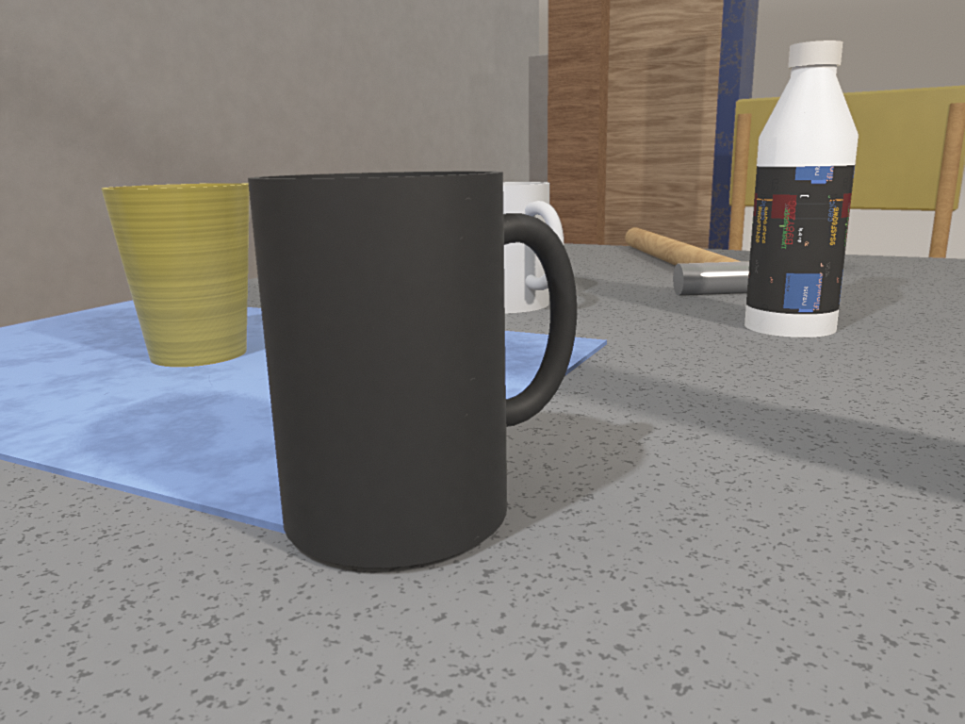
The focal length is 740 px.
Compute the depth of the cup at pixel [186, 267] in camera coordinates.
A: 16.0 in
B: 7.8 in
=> A
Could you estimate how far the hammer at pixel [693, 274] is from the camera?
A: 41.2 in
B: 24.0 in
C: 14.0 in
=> B
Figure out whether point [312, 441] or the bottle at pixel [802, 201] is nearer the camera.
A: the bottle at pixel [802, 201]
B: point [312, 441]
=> B
